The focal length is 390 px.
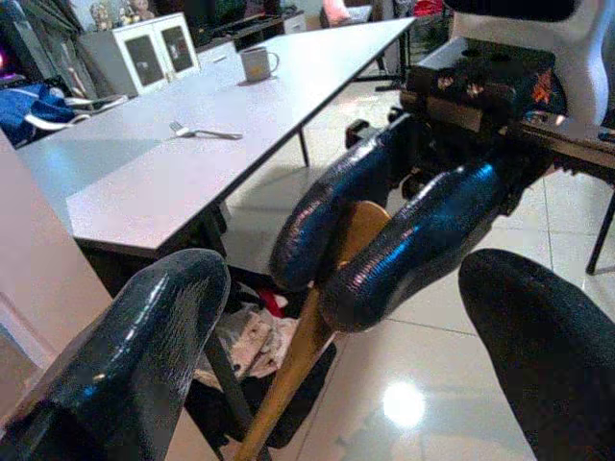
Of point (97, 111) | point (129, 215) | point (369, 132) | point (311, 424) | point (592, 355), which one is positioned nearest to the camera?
point (592, 355)

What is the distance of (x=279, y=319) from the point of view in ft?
3.391

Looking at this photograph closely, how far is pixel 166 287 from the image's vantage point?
0.075 metres

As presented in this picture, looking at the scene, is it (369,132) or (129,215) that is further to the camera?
(129,215)

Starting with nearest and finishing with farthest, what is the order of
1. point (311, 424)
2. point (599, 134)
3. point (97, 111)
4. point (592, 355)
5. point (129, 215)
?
point (592, 355) → point (599, 134) → point (129, 215) → point (311, 424) → point (97, 111)

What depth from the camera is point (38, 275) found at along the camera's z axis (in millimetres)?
460

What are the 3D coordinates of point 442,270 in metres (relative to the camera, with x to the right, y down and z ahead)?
(0.039, 0.012, 0.114)

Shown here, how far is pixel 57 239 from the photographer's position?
18.77 inches

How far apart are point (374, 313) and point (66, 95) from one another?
1.488m

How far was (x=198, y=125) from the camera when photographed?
85.1 centimetres

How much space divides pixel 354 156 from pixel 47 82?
4.672 ft

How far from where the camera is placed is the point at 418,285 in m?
0.110

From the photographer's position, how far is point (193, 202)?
0.552 m

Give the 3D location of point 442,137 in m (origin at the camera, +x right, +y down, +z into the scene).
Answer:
(0.047, -0.032, 0.135)

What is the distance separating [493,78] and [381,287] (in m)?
0.072

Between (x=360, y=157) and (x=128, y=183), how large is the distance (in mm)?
610

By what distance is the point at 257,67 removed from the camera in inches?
44.09

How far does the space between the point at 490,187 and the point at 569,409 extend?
0.066 metres

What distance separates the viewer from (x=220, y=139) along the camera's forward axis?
0.754 m

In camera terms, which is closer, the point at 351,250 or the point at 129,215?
the point at 351,250

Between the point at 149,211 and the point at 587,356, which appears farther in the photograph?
the point at 149,211

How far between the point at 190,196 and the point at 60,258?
183mm

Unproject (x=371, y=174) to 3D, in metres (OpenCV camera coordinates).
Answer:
(0.021, -0.018, 0.131)
